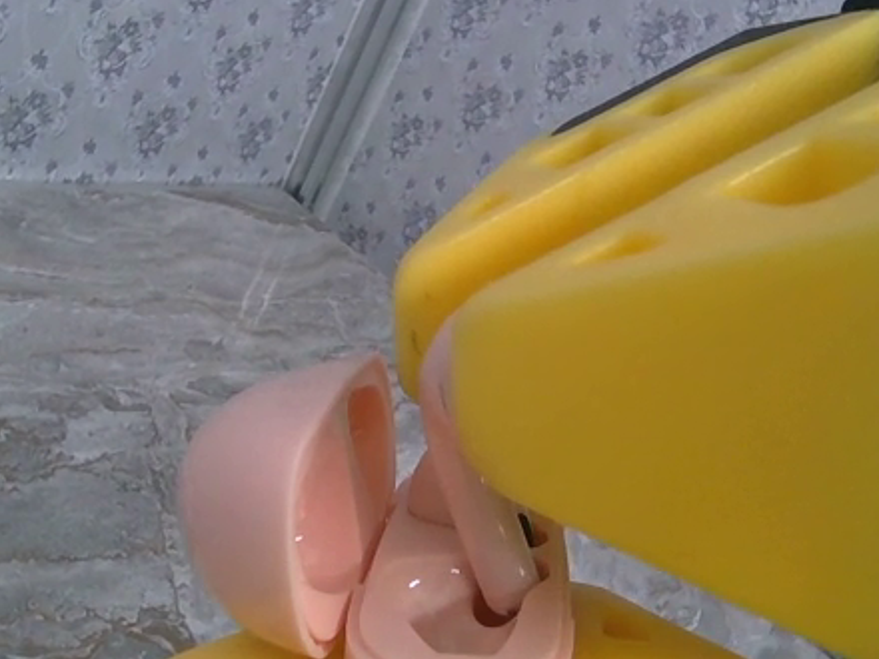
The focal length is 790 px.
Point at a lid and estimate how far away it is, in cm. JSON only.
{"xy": [288, 478], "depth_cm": 6.0}
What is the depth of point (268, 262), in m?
0.63
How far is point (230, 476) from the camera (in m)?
0.06
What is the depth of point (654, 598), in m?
0.52
